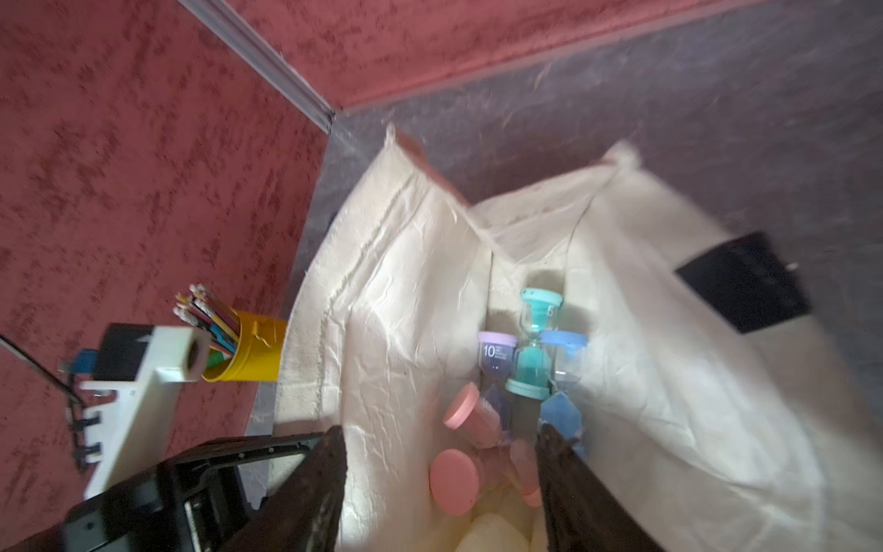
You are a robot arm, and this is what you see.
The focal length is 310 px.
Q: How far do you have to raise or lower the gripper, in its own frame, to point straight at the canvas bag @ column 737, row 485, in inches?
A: 3.0 in down.
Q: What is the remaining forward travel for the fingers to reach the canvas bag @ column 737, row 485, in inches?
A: 1.4 in.
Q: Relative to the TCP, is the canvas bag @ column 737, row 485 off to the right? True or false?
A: True.
